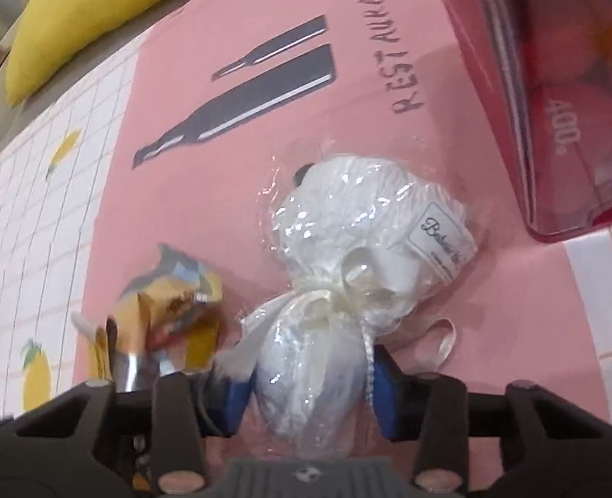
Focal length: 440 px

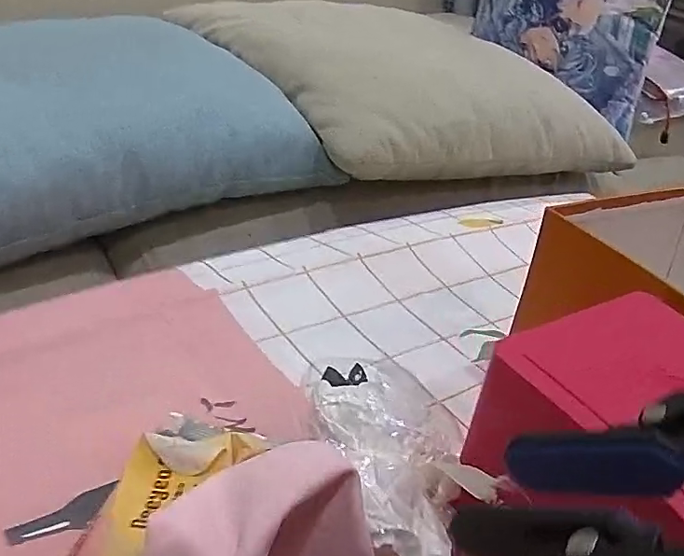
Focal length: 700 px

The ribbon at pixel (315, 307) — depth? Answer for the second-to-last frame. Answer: ~4.6 inches.
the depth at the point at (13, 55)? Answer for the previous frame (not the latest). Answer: ~22.4 inches.
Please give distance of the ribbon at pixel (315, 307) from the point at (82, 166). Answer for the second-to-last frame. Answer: ~13.9 inches.
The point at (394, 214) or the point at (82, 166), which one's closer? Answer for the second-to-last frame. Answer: The point at (394, 214).
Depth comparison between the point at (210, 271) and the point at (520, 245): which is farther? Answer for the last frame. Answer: The point at (520, 245).
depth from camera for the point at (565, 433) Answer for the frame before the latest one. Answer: ~2.6 inches.
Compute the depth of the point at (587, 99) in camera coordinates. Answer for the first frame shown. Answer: ~3.4 inches.
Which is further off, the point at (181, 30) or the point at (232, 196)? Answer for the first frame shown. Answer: The point at (181, 30).
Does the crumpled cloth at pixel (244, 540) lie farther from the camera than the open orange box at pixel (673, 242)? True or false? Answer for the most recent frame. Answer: False.
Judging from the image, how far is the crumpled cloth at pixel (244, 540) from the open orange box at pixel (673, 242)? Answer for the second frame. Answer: ~17.3 inches.
